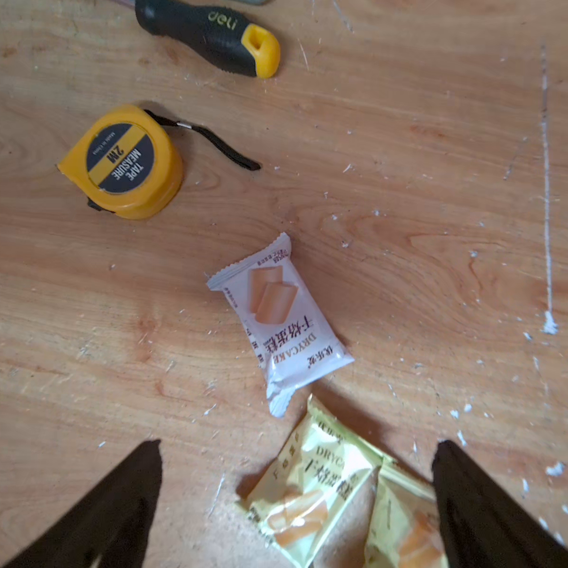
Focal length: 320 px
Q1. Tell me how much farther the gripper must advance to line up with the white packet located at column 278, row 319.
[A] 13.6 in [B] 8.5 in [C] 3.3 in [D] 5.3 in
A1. [C] 3.3 in

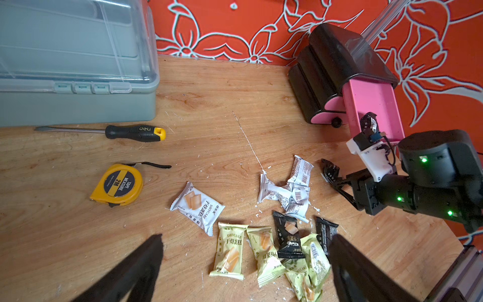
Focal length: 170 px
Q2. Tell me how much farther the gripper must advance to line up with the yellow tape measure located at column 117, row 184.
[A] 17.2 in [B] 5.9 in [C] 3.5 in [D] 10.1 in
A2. [B] 5.9 in

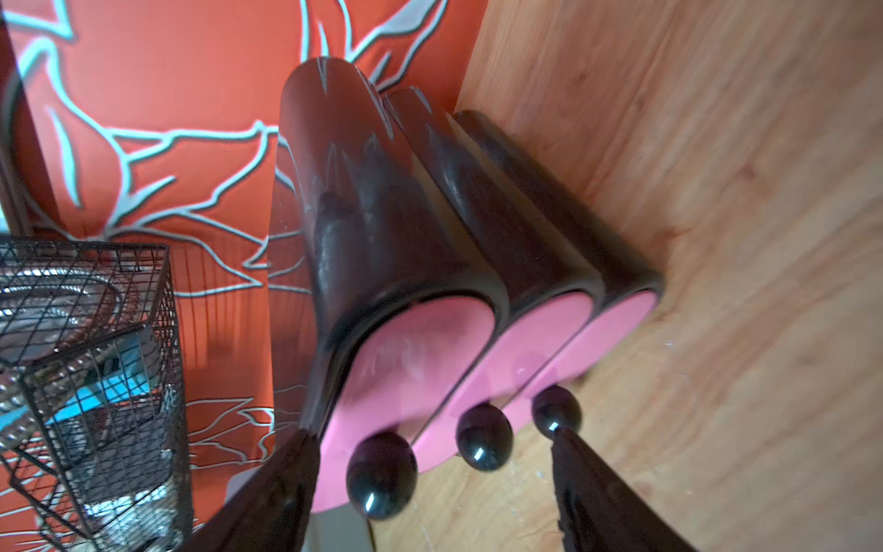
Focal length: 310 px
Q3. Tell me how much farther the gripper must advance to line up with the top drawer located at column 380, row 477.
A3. 0.6 in

